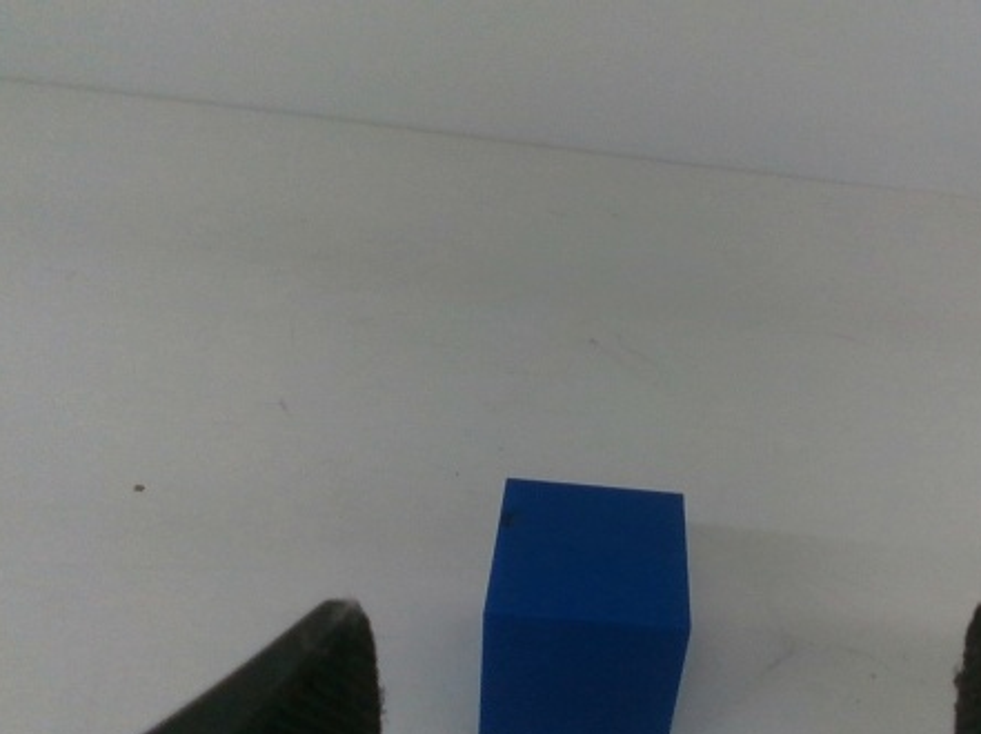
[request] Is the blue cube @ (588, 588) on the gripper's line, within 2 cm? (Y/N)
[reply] N
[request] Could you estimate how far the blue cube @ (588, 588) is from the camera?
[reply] It's about 24.4 cm away.
